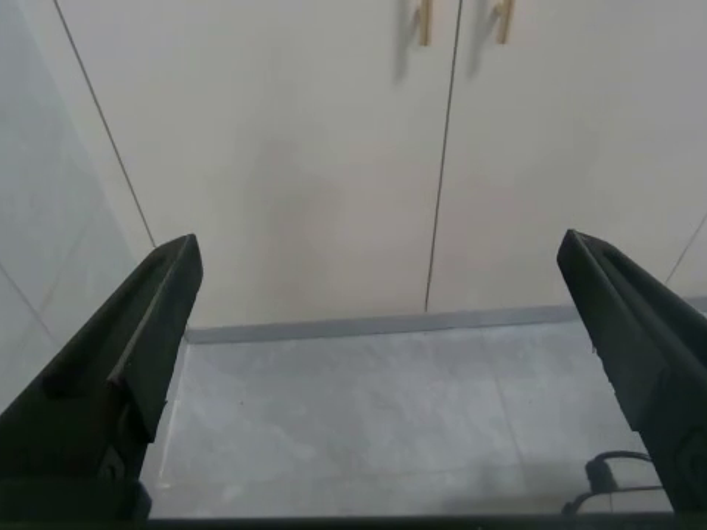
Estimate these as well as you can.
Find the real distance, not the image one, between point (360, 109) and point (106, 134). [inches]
Roughly 11.4 in

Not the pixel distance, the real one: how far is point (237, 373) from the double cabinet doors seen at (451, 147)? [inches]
Roughly 20.5 in

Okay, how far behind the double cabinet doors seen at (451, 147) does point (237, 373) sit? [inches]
Roughly 9.6 in

